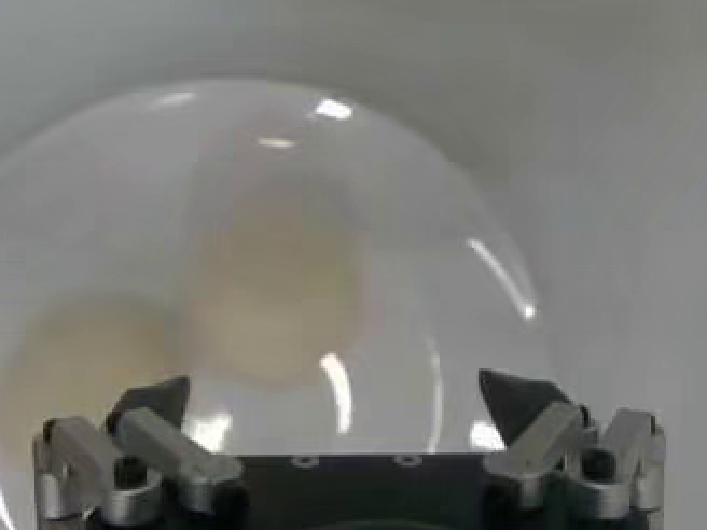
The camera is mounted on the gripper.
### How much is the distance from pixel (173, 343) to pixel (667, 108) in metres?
0.292 m

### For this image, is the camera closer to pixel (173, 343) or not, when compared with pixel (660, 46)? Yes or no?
yes

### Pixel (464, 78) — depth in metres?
0.359 m

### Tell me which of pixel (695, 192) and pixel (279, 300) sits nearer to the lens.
pixel (279, 300)

